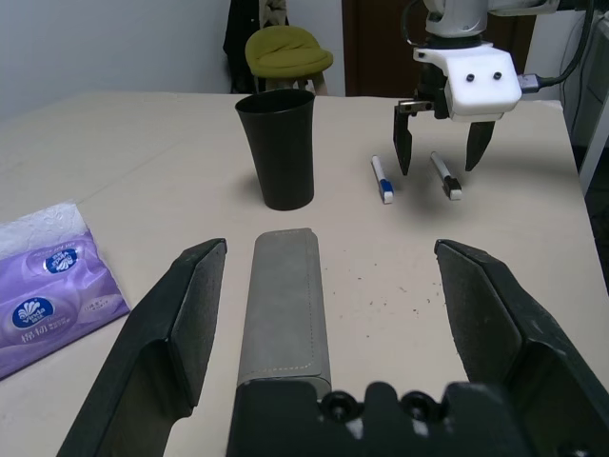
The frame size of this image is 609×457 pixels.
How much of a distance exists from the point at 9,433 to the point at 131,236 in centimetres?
21.5

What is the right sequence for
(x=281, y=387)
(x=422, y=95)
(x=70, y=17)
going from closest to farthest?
(x=281, y=387), (x=422, y=95), (x=70, y=17)

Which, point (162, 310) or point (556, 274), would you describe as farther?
point (556, 274)

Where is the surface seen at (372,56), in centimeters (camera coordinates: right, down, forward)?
(43.9, -111.7, 238.3)

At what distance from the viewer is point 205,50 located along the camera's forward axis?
7.303ft

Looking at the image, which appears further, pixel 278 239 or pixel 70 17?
pixel 70 17

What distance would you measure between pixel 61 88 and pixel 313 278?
66.14 inches

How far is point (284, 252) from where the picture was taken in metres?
0.317

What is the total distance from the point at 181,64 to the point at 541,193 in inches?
83.32

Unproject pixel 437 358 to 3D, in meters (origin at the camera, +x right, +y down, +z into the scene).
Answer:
(0.089, 0.085, 0.248)

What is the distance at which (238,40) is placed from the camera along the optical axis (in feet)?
7.473

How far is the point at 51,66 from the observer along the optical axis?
4.774 feet

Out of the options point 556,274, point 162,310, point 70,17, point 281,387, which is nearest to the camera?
point 281,387

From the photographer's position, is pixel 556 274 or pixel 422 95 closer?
pixel 556 274

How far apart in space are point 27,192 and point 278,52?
151.0 cm

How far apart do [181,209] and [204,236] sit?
0.075 m

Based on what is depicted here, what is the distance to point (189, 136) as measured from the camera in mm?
665

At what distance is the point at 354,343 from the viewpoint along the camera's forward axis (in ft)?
0.876

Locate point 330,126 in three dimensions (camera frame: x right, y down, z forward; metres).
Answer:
(0.045, -0.177, 0.632)

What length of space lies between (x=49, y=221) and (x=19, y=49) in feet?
4.907

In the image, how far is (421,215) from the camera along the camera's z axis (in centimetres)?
38.6

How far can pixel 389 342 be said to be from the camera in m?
0.264

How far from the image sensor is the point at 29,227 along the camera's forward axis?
28.9cm
